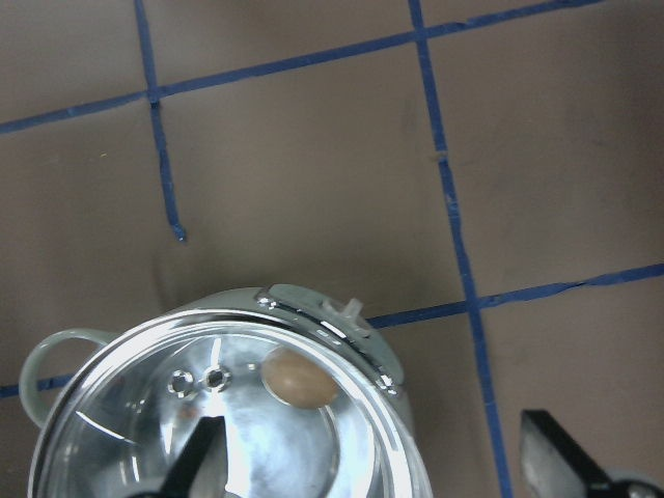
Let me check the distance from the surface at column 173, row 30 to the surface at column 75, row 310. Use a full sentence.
The Euclidean distance from the surface at column 173, row 30 to the surface at column 75, row 310 measures 266 millimeters.
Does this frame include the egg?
yep
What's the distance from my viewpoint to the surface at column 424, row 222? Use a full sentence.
In this image, the depth of the surface at column 424, row 222 is roughly 409 millimeters.
